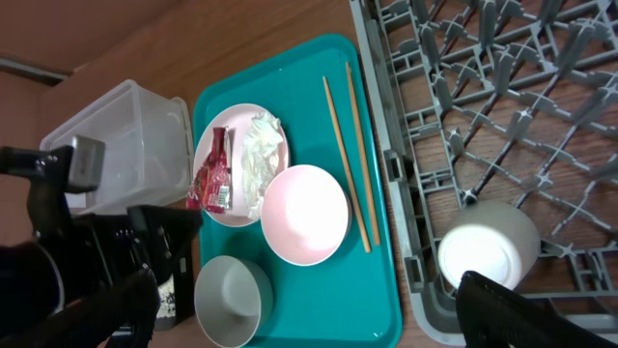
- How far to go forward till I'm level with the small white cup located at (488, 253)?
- Close to 0.110 meters.
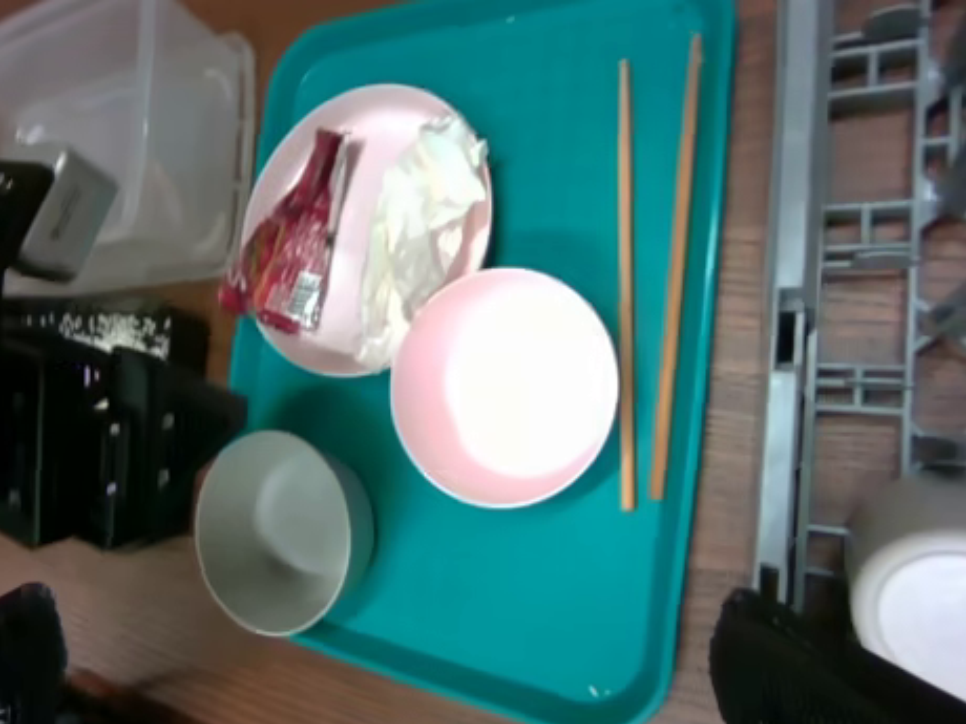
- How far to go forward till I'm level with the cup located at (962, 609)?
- Close to 0.078 meters.
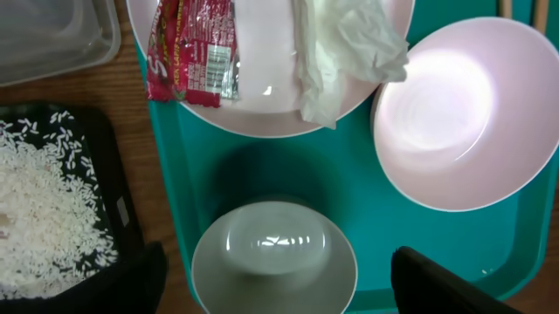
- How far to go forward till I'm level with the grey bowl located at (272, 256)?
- Close to 0.117 meters.
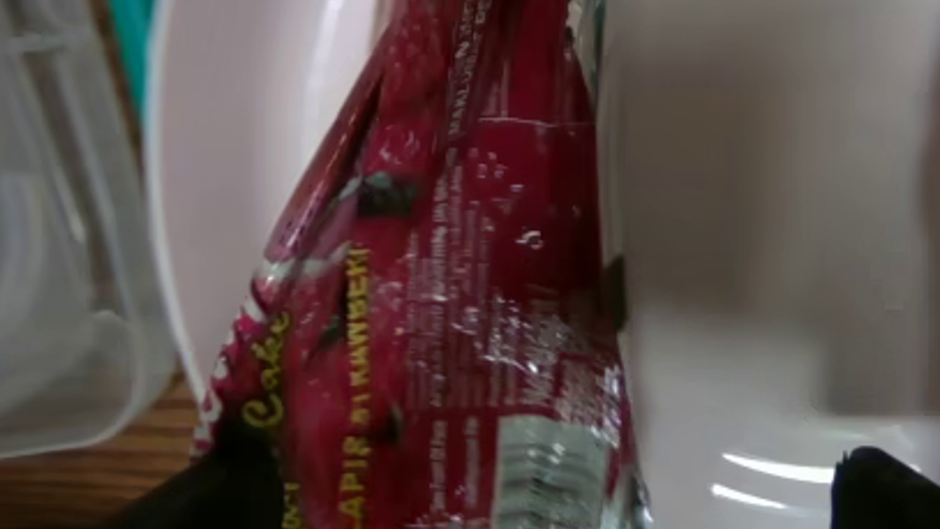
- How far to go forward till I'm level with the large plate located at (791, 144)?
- Close to 0.023 meters.
